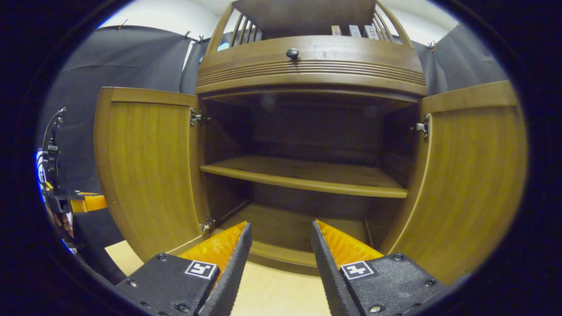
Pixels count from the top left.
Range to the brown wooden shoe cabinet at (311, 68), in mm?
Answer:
Approx. 262 millimetres
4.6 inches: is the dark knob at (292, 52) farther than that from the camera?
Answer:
Yep
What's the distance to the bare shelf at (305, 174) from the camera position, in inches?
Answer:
Approx. 16.2 inches
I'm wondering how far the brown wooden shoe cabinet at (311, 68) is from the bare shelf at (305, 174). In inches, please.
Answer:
Approx. 10.9 inches
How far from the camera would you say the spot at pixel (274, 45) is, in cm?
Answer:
Approx. 27.8 centimetres
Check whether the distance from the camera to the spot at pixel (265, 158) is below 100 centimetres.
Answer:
Yep
